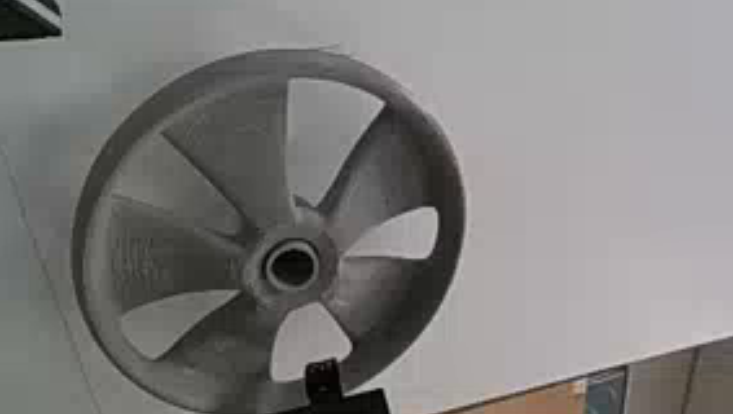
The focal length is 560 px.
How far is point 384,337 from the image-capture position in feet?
1.489

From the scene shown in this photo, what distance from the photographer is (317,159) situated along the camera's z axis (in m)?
0.486

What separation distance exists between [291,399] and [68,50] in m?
0.322

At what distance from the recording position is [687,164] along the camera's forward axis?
0.610 metres

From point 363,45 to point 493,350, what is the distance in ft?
1.202

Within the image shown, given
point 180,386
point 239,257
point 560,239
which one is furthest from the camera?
point 560,239

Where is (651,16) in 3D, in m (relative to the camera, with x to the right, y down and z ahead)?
(0.257, -0.171, 0.533)

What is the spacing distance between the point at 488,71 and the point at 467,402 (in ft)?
1.232

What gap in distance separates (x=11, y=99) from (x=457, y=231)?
34.3 cm

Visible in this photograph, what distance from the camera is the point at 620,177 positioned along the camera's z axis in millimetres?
590

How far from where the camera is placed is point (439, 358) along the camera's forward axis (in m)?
0.609

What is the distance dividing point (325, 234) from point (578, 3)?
30.7cm

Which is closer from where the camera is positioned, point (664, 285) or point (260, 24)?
point (260, 24)

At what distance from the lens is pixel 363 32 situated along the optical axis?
1.508ft

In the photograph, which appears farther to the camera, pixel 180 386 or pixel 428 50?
pixel 428 50

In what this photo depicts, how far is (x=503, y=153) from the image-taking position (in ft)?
1.771

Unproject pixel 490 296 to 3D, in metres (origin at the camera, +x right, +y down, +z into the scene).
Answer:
(0.131, 0.095, 0.598)

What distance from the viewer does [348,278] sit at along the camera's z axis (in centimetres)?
43.6

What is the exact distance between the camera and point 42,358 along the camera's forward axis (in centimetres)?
47.5

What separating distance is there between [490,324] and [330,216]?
288mm

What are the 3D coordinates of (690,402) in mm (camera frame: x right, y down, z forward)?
(1399, 850, 2457)

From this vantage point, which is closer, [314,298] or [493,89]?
[314,298]

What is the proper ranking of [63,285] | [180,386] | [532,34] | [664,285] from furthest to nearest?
[664,285]
[532,34]
[63,285]
[180,386]
